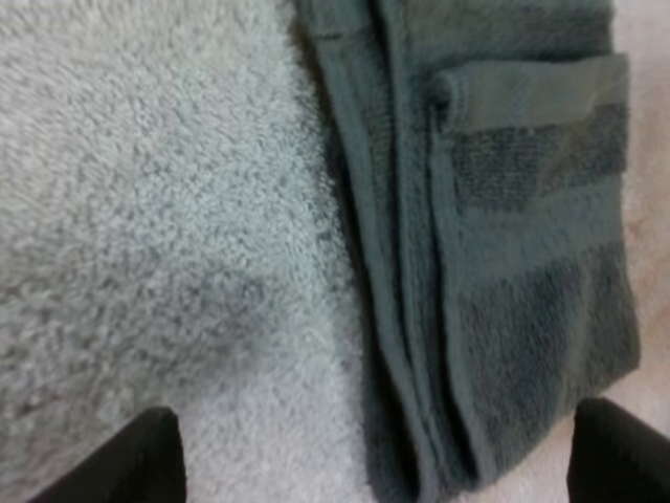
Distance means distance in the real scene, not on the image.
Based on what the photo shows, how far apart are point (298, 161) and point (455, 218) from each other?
2.28 inches

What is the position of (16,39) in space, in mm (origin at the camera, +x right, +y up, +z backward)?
(-57, 38, -110)

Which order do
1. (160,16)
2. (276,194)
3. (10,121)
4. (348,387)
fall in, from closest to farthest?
1. (10,121)
2. (160,16)
3. (276,194)
4. (348,387)

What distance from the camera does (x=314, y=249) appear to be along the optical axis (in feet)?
0.539

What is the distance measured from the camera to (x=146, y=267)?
0.424ft

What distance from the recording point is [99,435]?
0.124m

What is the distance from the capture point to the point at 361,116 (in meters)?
0.170

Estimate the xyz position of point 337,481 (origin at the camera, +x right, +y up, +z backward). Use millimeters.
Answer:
(-3, -60, -177)

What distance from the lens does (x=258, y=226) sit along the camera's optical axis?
15.0 cm

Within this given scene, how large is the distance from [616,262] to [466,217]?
115 mm

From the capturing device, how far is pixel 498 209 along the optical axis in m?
0.209

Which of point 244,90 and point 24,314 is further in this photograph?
point 244,90

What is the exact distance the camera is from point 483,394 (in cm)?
20.5

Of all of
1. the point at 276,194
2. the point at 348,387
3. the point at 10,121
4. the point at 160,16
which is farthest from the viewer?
the point at 348,387

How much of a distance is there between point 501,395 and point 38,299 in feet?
0.494

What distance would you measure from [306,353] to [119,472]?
0.092 m

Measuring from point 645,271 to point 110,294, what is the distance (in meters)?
0.319

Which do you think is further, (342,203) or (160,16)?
(342,203)

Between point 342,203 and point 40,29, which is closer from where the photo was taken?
point 40,29

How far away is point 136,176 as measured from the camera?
0.416ft

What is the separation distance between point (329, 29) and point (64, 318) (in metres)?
0.093

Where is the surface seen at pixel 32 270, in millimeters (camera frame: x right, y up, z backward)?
(-55, -1, -113)

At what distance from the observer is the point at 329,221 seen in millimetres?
168
